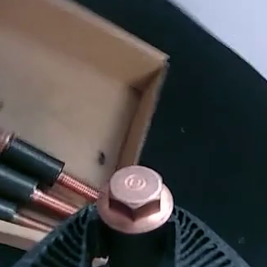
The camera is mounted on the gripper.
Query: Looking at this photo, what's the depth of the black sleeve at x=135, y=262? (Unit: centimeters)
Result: ~11.9 centimeters.
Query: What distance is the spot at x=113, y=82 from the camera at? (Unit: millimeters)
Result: ~313 millimeters.
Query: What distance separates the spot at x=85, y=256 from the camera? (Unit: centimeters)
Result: ~10.1 centimeters.
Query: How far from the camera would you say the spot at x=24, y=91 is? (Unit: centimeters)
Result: ~28.3 centimeters.
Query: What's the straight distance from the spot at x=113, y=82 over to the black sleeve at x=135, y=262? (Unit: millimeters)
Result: ~212 millimeters.
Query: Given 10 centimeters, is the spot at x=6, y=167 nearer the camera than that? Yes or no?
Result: No.
